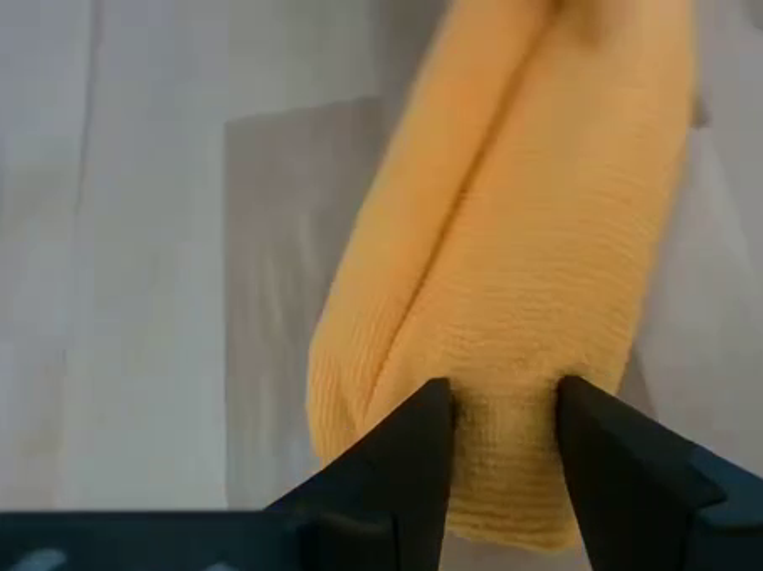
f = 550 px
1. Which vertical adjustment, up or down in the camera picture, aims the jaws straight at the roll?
Up.
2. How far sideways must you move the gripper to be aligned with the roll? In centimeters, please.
Right by 0.7 centimeters.
